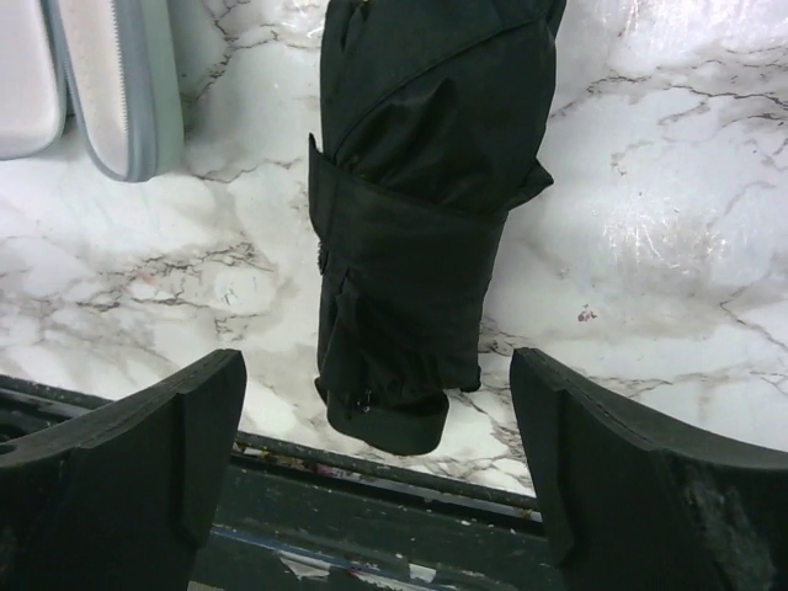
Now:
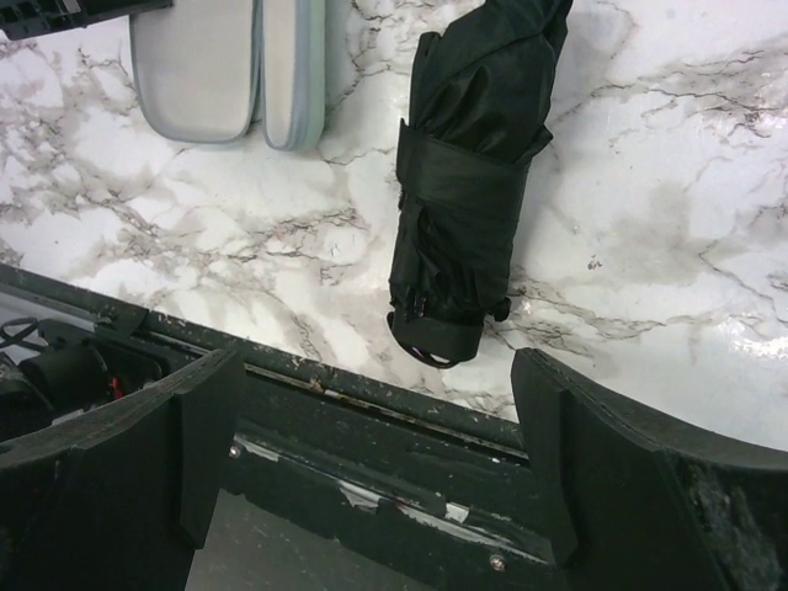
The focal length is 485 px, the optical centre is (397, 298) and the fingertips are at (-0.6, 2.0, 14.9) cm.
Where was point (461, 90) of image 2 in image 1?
[410, 114]
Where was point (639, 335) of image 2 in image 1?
[639, 395]
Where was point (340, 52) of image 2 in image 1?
[194, 9]
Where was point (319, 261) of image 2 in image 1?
[211, 311]
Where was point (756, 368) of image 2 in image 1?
[775, 429]
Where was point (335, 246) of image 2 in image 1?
[230, 292]
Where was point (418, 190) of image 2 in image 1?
[347, 254]
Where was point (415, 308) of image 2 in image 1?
[359, 405]
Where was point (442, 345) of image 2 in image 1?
[397, 440]
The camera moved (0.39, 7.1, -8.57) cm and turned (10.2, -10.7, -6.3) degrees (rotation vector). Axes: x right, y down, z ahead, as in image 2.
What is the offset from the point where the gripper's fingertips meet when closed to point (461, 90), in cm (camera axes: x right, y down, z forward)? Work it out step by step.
Match in image 1: (410, 114)
Lens distortion: small
With the camera's turn undone = (410, 114) rotated by (-10.2, 10.7, 6.3) degrees = (514, 211)
Disparity in y = 211 - 90 = 121 px
Pixels from centre = 211 - 298 = -87 px
Depth = (focal length * move down - pixels from centre * move ahead) / disparity = (485 * 7.1 - (-87) * (-8.57)) / 121 = (3443.5 - 745.59) / 121 = 2697.91 / 121 = 22.3 cm
Right of the camera = (x - centre x) * depth / focal length = (461 - 397) * 22.3 / 485 = 2.9 cm
Down from the camera = (y - centre y) * depth / focal length = (90 - 298) * 22.3 / 485 = -9.6 cm
Offset = (right, down, depth) - fingertips = (2.9, -9.6, 22.3) - (-0.6, 2.0, 14.9) = (3.5, -11.6, 7.4) cm
Is that point where the fingertips would close? no
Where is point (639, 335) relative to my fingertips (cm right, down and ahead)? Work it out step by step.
Match in image 1: (639, 395)
Lens distortion: small
With the camera's turn undone = (639, 395) rotated by (-10.2, 10.7, 6.3) degrees = (766, 546)
Disparity in y = 546 - 335 = 211 px
Pixels from centre = 546 - 298 = 248 px
Depth = (focal length * move down - pixels from centre * move ahead) / disparity = (485 * 7.1 - 248 * (-8.57)) / 211 = (3443.5 - (-2125.36)) / 211 = 5568.86 / 211 = 26.4 cm
Right of the camera ~ 13.3 cm
Down from the camera ~ 2.1 cm
Offset = (right, down, depth) - fingertips = (13.3, 2.1, 26.4) - (-0.6, 2.0, 14.9) = (13.9, 0.1, 11.5) cm
Is that point where the fingertips would close? no
